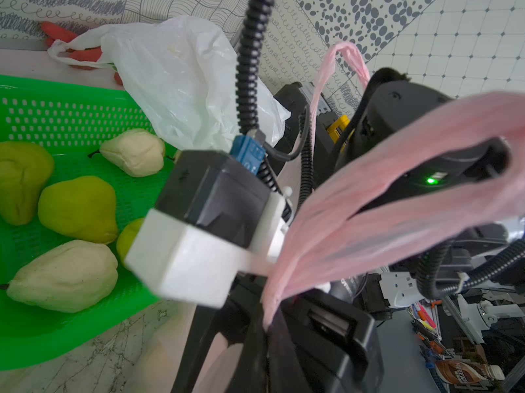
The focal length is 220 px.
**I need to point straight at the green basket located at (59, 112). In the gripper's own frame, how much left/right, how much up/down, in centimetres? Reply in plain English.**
To center the green basket located at (59, 112) on the tool axis, the gripper moves 26.0 cm to the left and 4.6 cm up.

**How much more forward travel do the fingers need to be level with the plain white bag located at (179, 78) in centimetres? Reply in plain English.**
Roughly 34.1 cm.

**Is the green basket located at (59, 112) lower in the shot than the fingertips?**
No.

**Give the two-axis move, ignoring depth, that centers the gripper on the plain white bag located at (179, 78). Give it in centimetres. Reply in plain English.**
I'd say 14.5 cm to the left and 7.9 cm up.

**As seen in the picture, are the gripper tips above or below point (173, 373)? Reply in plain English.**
The gripper tips appear above point (173, 373) in the picture.

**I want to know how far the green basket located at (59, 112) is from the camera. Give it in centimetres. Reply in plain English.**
It's about 27.6 cm away.

